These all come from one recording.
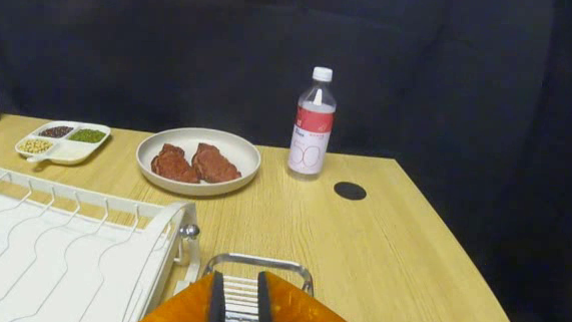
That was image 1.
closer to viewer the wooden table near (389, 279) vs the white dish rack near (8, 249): the white dish rack
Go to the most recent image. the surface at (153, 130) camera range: 63.9 centimeters
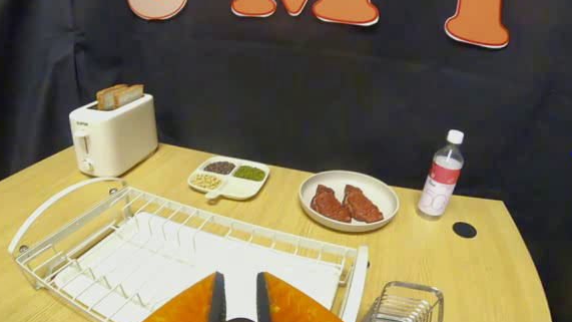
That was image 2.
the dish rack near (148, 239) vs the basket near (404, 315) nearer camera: the basket
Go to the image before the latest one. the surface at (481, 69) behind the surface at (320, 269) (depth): 26.7 centimeters
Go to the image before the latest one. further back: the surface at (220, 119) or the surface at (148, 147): the surface at (220, 119)
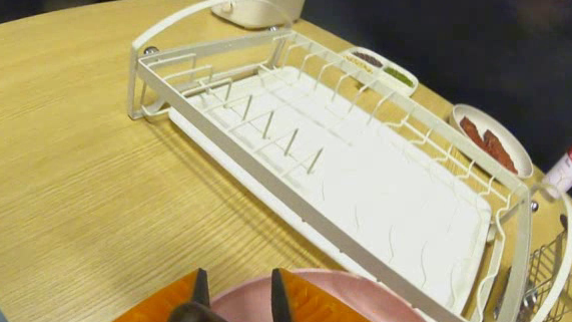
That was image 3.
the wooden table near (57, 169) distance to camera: 22.4 centimeters
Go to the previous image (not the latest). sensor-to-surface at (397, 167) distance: 72.0 centimeters
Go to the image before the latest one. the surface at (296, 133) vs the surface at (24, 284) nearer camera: the surface at (24, 284)
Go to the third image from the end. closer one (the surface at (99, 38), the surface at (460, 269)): the surface at (460, 269)
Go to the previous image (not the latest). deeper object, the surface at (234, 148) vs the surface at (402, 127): the surface at (234, 148)
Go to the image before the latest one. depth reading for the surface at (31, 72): 75.2 centimeters
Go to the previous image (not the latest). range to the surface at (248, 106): 77.8 centimeters
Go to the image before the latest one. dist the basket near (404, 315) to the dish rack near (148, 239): 38.0 centimeters
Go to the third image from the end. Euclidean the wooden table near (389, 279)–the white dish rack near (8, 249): 38.6 centimeters
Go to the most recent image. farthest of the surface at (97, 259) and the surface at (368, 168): the surface at (368, 168)
